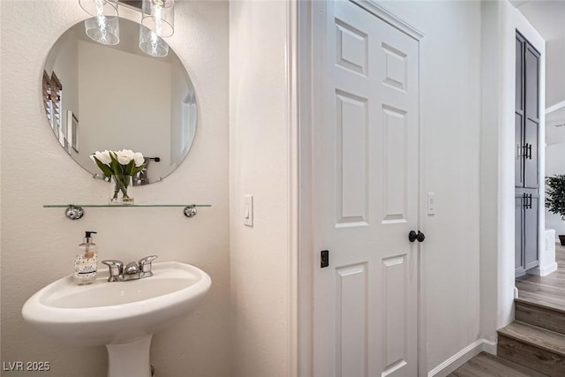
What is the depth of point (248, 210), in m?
1.298
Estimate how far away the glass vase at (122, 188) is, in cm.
120.1
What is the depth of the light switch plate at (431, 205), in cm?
162.5
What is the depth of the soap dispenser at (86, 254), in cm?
110.0
